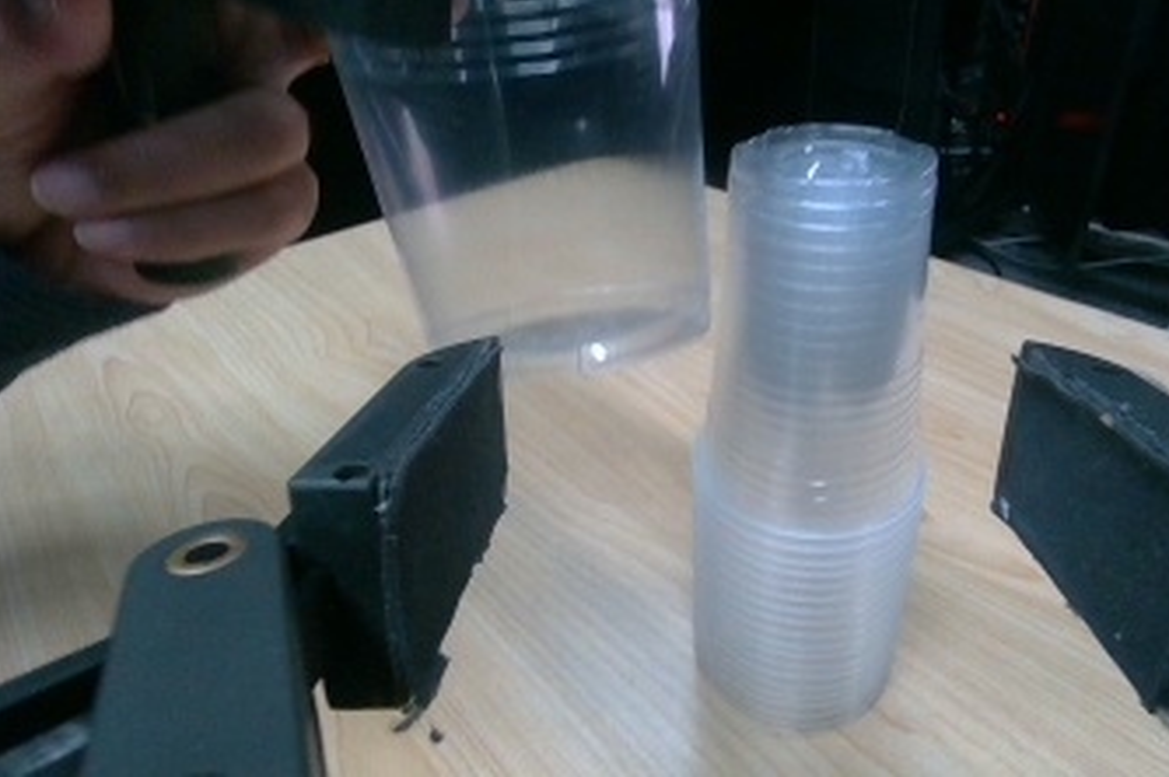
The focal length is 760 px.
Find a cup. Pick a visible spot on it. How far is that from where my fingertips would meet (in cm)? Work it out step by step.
Where the fingertips would meet: at (738, 400), depth ≈ 11.2 cm
Cup: at (526, 124), depth ≈ 12.2 cm
Forward = object depth - fingertip depth = 12.2 - 11.2 = 1.0 cm
Right of the fingertips ≈ -3.3 cm
Down from the fingertips ≈ -4.4 cm
Distance = √(forward² + right² + down²) = √(1.0² + (-3.3)² + (-4.4)²) = 5.6 cm
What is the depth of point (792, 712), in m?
0.24
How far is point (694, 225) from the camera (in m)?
0.14
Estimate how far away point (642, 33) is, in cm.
12.2
